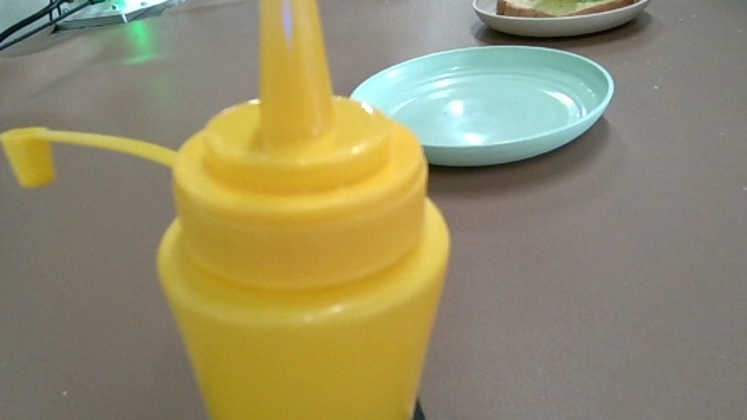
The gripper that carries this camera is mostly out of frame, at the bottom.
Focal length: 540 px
State whether the mint-green plate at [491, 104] appears left or right of the gripper. Right
Please report the distance between the lens and the yellow bottle. Measure in cm. About 6.5 cm
Please tell me how far I should go up or down in the gripper's frame to center on the yellow bottle. Measure in cm. Up 6.5 cm
Forward distance along the approach axis, fingertips to the mint-green plate (cm)? About 28.1 cm
In image space from the wrist cam, does the gripper go up or down toward the mint-green plate? Up
